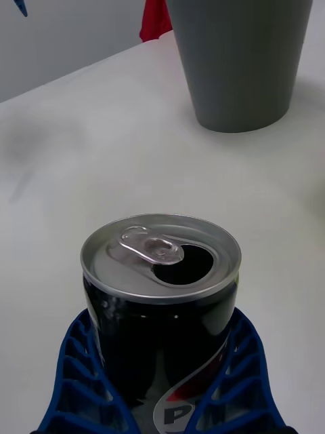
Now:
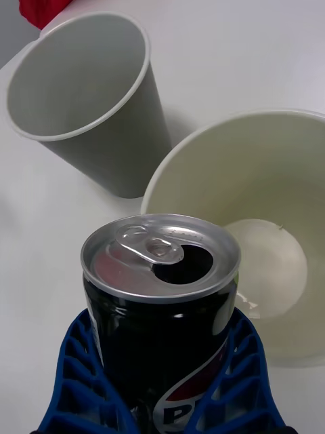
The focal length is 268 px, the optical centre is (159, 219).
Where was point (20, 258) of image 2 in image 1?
[79, 171]
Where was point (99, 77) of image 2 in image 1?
out of view
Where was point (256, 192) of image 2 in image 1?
out of view
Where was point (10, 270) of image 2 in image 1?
[62, 179]
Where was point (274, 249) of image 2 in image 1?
out of view
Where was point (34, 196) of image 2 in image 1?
[116, 126]
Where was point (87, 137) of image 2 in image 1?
out of view
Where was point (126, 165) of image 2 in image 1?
[257, 49]
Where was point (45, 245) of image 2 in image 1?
[112, 163]
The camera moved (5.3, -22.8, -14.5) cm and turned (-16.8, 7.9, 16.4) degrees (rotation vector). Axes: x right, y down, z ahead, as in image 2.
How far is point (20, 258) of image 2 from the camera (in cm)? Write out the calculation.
Match in image 1: (79, 171)
Lens distortion: small
Without the rotation = (79, 171) rotated by (16.8, -7.9, -16.4) degrees = (3, 114)
Disparity in y = 114 - 258 = -144 px
Pixels from centre = 114 - 219 = -105 px
Depth = (focal length · move down - pixels from centre · move ahead) / disparity = (268 · (-22.8) - (-105) · (-14.5)) / (-144) = (-6110.4 - 1522.5) / (-144) = -7632.9 / (-144) = 53.0 cm
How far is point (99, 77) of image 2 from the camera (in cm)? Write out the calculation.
Match in image 1: out of view, so can't triangulate
Depth ≈ 43.5 cm
